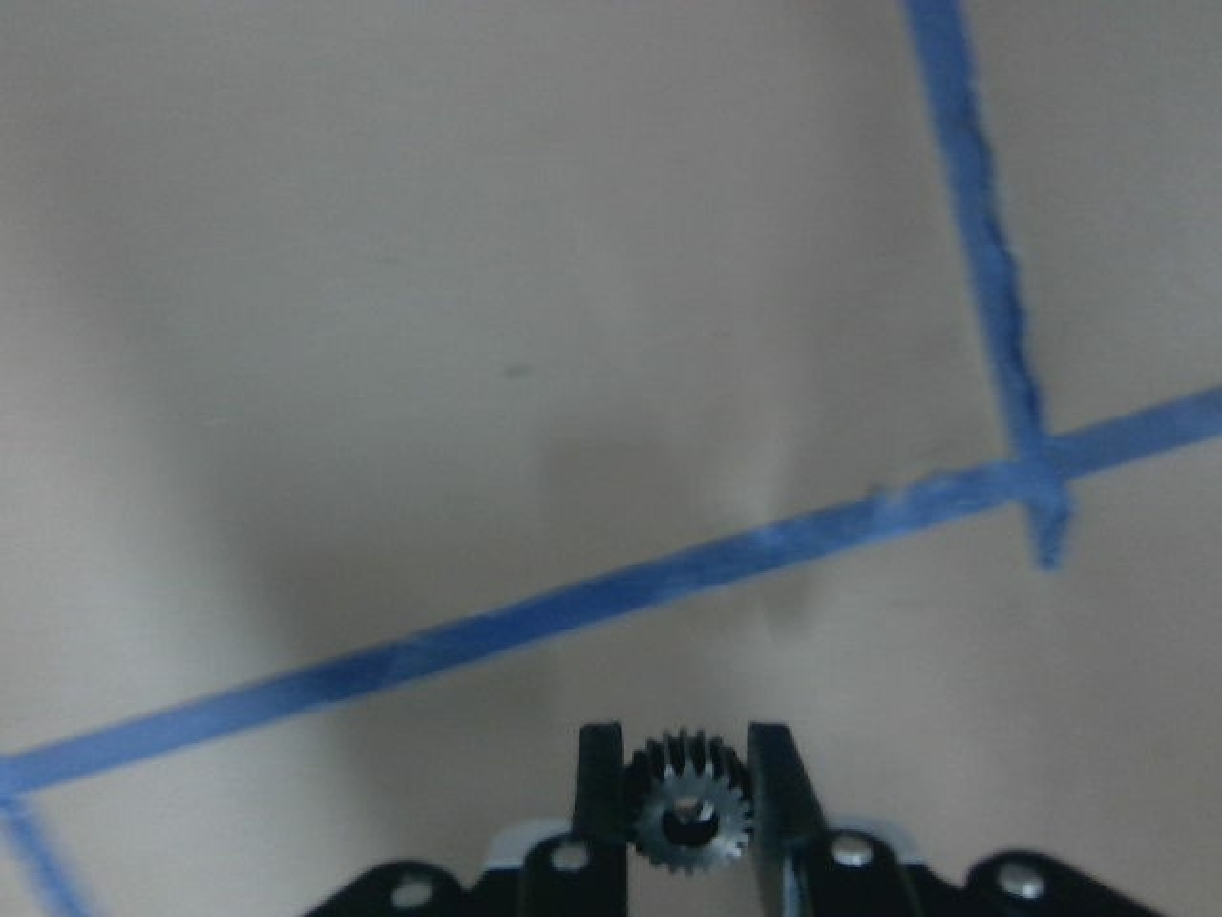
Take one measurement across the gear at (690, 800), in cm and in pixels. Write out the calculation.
True size ≈ 1.7 cm
Endpoints: (632, 806), (746, 795)
Apparent size = √((746 − 632)² + (806 − 795)²) = 115 px
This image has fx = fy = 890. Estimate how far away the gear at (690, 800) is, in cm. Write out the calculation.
Depth = focal length × true size ÷ apparent size = 890 × 1.7 ÷ 115 = 13.2 cm
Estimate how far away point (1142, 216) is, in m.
0.168
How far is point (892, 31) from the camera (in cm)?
15.9
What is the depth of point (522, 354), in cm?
17.5
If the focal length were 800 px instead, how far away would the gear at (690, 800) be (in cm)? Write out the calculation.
Depth = focal length × true size ÷ apparent size = 800 × 1.7 ÷ 115 = 11.8 cm
